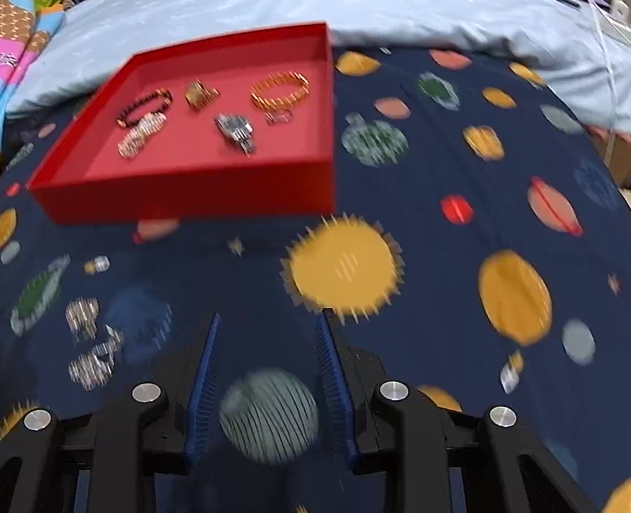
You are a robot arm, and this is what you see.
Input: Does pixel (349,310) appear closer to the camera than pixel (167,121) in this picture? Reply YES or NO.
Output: YES.
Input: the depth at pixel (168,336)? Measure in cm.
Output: 20.1cm.
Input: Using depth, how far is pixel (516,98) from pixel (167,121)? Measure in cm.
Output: 36.0cm.
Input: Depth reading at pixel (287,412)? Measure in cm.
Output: 17.2cm.
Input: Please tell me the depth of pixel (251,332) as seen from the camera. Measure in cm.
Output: 19.9cm.
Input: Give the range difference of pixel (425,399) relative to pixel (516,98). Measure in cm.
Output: -23.4cm.
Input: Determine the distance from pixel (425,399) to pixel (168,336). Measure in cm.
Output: 16.7cm.
